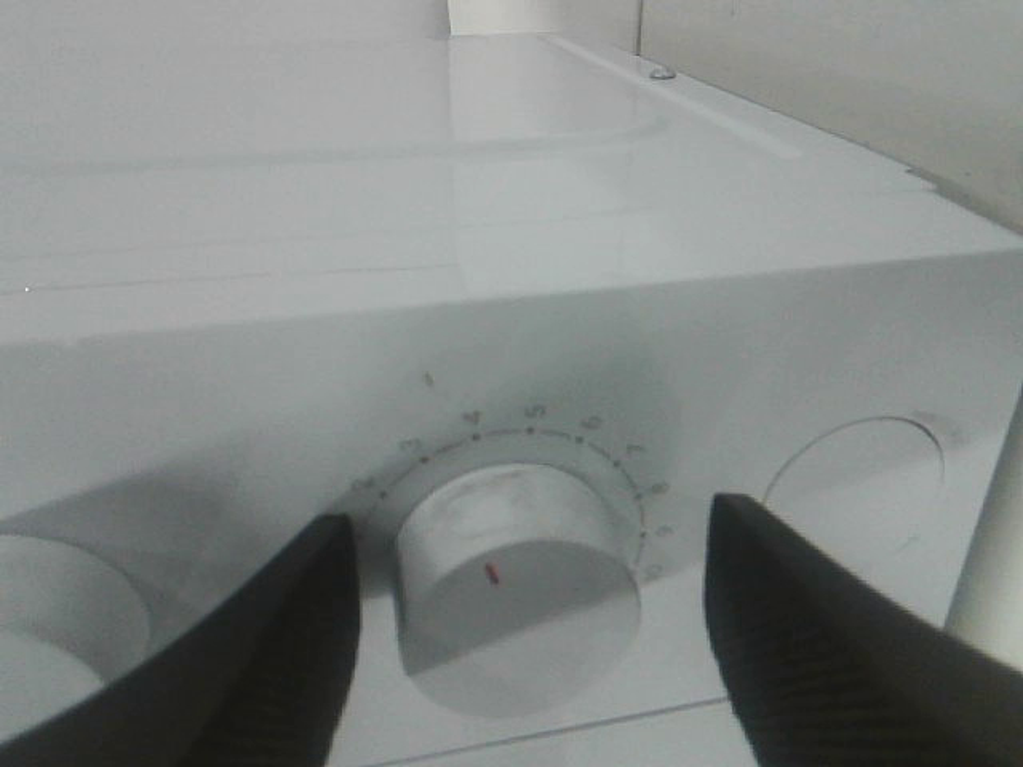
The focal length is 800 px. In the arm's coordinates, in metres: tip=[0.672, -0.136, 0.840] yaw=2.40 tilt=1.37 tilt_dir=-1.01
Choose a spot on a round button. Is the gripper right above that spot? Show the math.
Round button: pixel (873, 481)
Spot straight below the gripper: (513, 562)
Error right in the image ≈ -0.005 m (measured in the arm's xy plane; from this camera angle, the point appears right of the landing spot)
Error up in the image ≈ 0.007 m
Image right, in the arm's axes = (cos(yaw), sin(yaw)) = (cos(2.40), sin(2.40)) = (-0.737, 0.675)
Image up, in the arm's axes = (-sin(yaw), cos(yaw)) = (-0.675, -0.737)
Move = error right × image right + error up × image up = -0.005 × (-0.737, 0.675) + 0.007 × (-0.675, -0.737) = (-0.001, -0.009) m
Target = tip + move = (0.672, -0.136) + (-0.001, -0.009) = (0.671, -0.145) m
Distance to move = √((-0.001)² + (-0.009)²) = 0.009 m
Lined up (within 0.02 m)? 0.009 < 0.02, so yes
